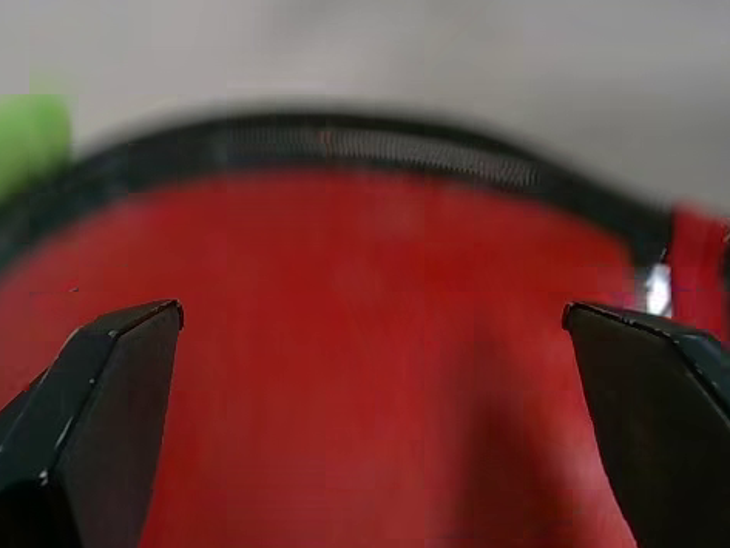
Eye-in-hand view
For this image, is the surface at <483, 446> less than 8 centimetres away from the camera? -> no
What's the depth of the surface at <397, 165> in this frame? No need to be exact. Say it as you would aloud. -> seventeen centimetres
the depth at the surface at <693, 290>? No need to be exact. Say it as you would aloud. -> fourteen centimetres
Camera distance of the surface at <79, 395>? No need to be exact. Say it as you would aloud. -> six centimetres
depth of the surface at <173, 156> relative to the surface at <525, 434>, how much more
No need to be exact. Say it as you would aloud. -> five centimetres
